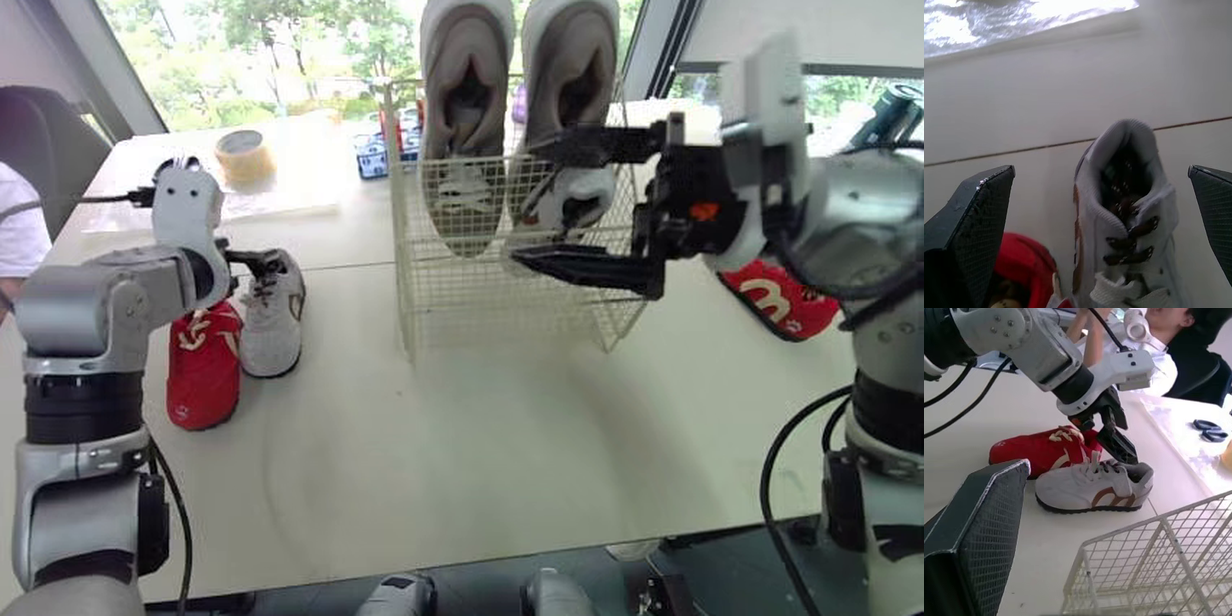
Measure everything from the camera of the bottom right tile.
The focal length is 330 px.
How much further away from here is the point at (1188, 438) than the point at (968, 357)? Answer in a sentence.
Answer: It's 0.318 metres deeper.
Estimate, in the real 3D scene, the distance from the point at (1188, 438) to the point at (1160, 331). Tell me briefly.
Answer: 0.447 metres
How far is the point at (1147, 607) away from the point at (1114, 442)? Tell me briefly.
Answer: Around 0.190 metres, point to point.
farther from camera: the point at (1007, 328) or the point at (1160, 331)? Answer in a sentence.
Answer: It would be the point at (1160, 331).
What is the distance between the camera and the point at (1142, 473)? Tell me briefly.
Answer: Close to 0.417 metres.
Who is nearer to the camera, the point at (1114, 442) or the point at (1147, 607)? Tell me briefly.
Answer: The point at (1147, 607), by the look of it.
